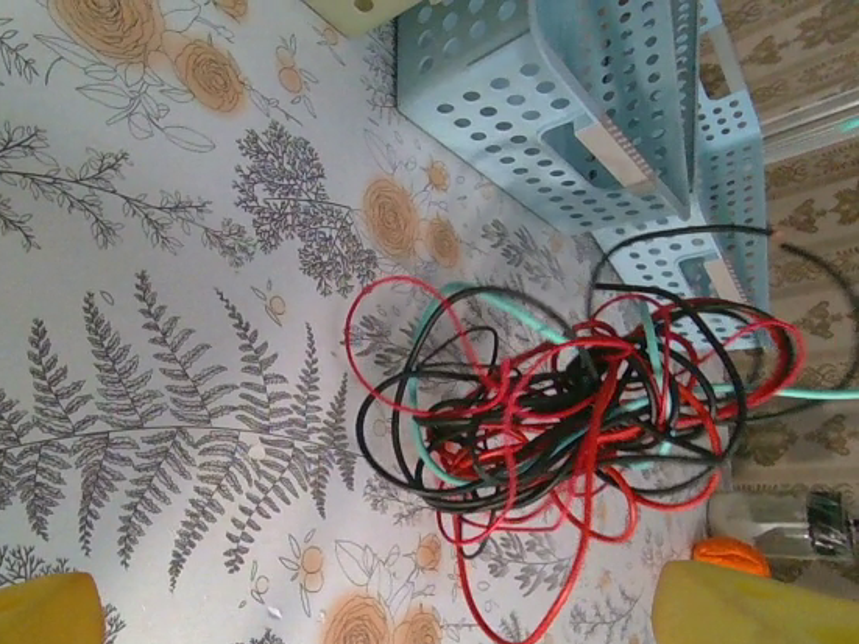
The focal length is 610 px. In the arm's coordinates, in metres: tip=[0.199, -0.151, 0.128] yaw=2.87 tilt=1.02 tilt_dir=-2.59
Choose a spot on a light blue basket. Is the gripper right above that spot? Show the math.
Light blue basket: at (507, 81)
Going straight down, the gripper lands at: (71, 562)
Offset right in the image ≈ 0.149 m
Offset up in the image ≈ 0.204 m
Image right, in the arm's axes = (cos(yaw), sin(yaw)) = (cos(2.87), sin(2.87)) = (-0.963, 0.268)
Image up, in the arm's axes = (-sin(yaw), cos(yaw)) = (-0.268, -0.963)
Move = offset right × image right + offset up × image up = 0.149 × (-0.963, 0.268) + 0.204 × (-0.268, -0.963) = (-0.198, -0.157) m
Target = tip + move = (0.199, -0.151) + (-0.198, -0.157) = (0.001, -0.308) m
Distance to move = √((-0.198)² + (-0.157)²) = 0.253 m
Lined up (within 0.02 m)? 0.253 ≥ 0.02, so no
